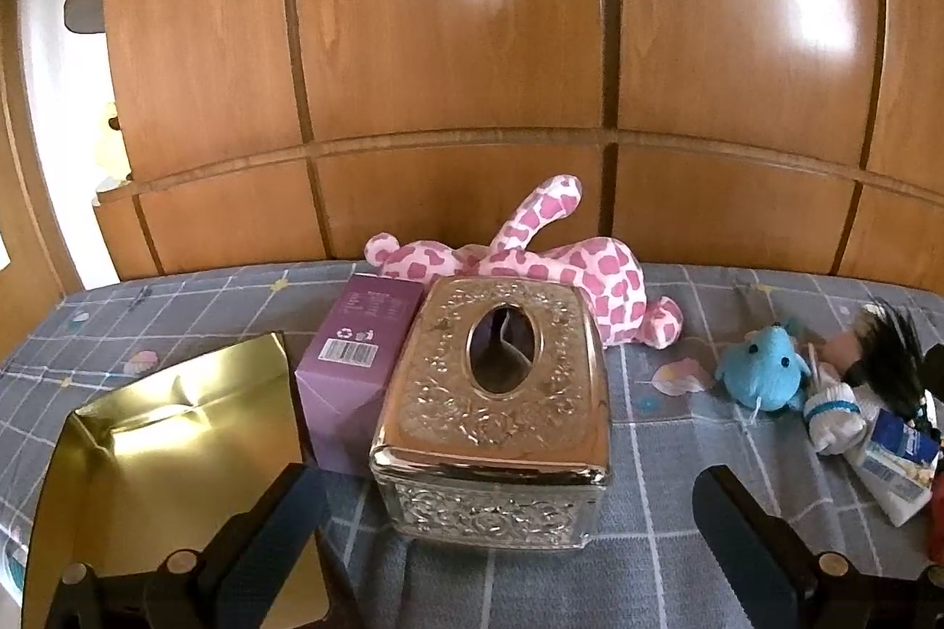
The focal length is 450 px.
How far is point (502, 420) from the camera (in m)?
0.219
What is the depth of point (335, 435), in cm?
28.0
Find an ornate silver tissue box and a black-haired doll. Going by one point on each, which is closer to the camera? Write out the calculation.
Ornate silver tissue box: at (500, 403), depth ≈ 22.8 cm
Black-haired doll: at (887, 349), depth ≈ 30.6 cm
Comparison: 22.8 < 30.6
Closer to the camera: ornate silver tissue box
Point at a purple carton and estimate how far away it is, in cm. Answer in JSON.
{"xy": [352, 367], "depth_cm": 26.0}
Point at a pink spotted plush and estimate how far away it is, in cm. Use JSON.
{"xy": [562, 266], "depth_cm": 33.6}
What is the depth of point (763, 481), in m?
0.300
